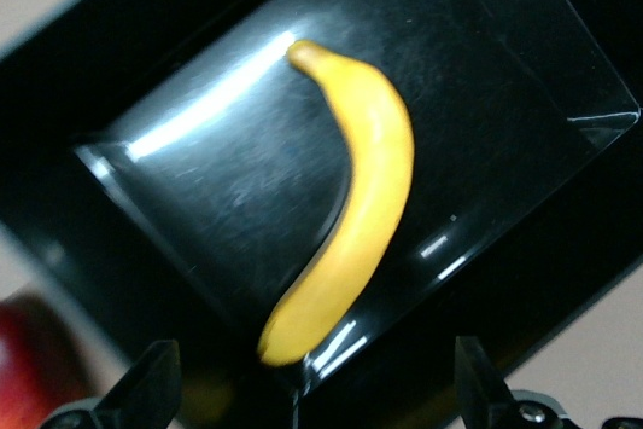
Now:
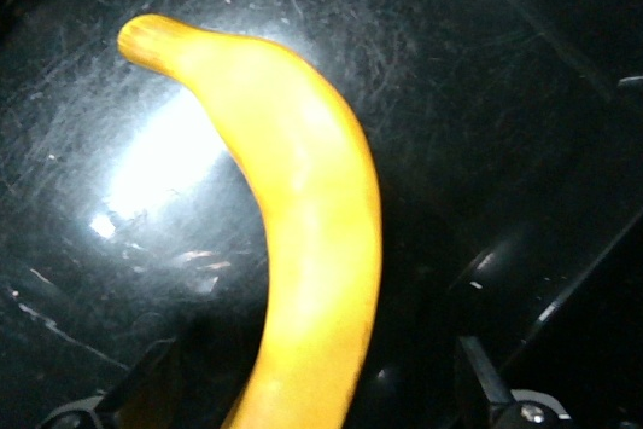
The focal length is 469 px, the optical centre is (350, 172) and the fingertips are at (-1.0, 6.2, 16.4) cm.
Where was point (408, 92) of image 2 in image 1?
[432, 103]
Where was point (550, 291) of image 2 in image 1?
[493, 229]
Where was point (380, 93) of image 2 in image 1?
[417, 101]
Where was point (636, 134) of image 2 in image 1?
[556, 148]
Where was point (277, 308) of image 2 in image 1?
[355, 200]
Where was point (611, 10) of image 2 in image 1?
[552, 75]
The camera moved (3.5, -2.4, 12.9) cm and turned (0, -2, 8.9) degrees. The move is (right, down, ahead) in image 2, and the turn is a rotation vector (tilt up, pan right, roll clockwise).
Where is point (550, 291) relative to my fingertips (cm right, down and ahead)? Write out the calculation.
Same point in image 1: (493, 229)
Lens distortion: small
Without the rotation = (493, 229) rotated by (0, 2, -8.9) degrees = (518, 205)
Parallax in y = 205 − 291 = -86 px
Pixels from centre = 205 − 172 = 33 px
Depth = (focal length × move down − pixels from centre × move ahead) / parallax = (469 × (-2.4) − 33 × 12.9) / (-86) = (-1125.6 − 425.7) / (-86) = -1551.3 / (-86) = 18.0 cm
Right of the camera = (x − centre x) × depth / focal length = (550 − 350) × 18.0 / 469 = 7.7 cm
Down from the camera = (y − centre y) × depth / focal length = (291 − 172) × 18.0 / 469 = 4.6 cm
From the fingertips = (right, down, depth) − fingertips = (7.7, 4.6, 18.0) − (-1.0, 6.2, 16.4) = (8.7, -1.6, 1.6) cm
If I closed now, would that point be between the fingertips? no
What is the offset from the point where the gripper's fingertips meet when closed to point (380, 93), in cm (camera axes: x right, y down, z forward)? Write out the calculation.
Same point in image 1: (417, 101)
Lens distortion: small
Without the rotation = (417, 101) rotated by (0, 2, -8.9) degrees = (422, 90)
Parallax in x = 422 − 380 = 42 px
Pixels from centre = 422 − 350 = 72 px
Depth = (focal length × move right − pixels from centre × move ahead) / parallax = (469 × 3.5 − 72 × 12.9) / 42 = (1641.5 − 928.8) / 42 = 712.7 / 42 = 17.0 cm
Right of the camera = (x − centre x) × depth / focal length = (380 − 350) × 17.0 / 469 = 1.1 cm
Down from the camera = (y − centre y) × depth / focal length = (93 − 172) × 17.0 / 469 = -2.9 cm
From the fingertips = (right, down, depth) − fingertips = (1.1, -2.9, 17.0) − (-1.0, 6.2, 16.4) = (2.1, -9.1, 0.6) cm
If I closed now, would that point be between the fingertips? no
